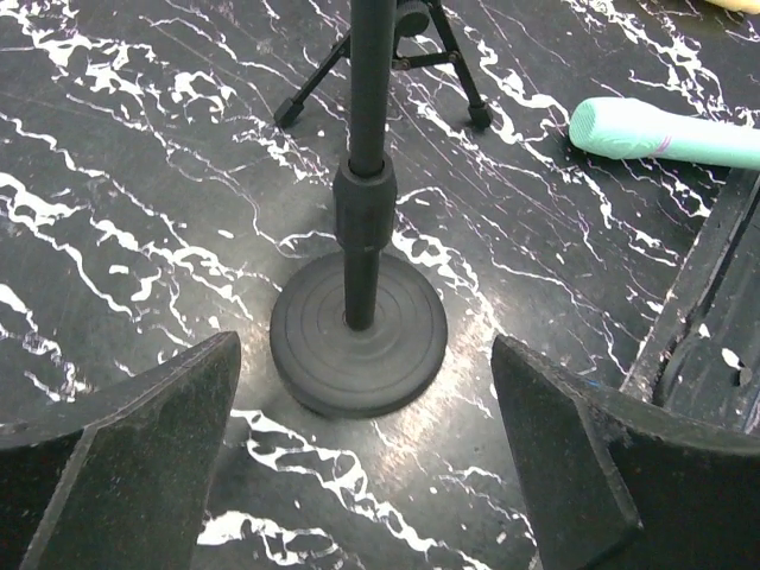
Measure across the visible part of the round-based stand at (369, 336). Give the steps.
Physical span ≈ 11.2 cm
Edges: (269, 331), (446, 340)
Apparent span = √((446 − 269)² + (340 − 331)²) = 177 px
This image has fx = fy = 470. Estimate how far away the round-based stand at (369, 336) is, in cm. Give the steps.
Depth = focal length × physical span / apparent span = 470 × 11.2 / 177 = 29.7 cm
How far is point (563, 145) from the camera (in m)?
0.38
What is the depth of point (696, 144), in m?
0.37
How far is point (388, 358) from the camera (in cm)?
28.3
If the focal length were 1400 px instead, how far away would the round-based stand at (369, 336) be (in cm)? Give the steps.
Depth = focal length × physical span / apparent span = 1400 × 11.2 / 177 = 88.6 cm
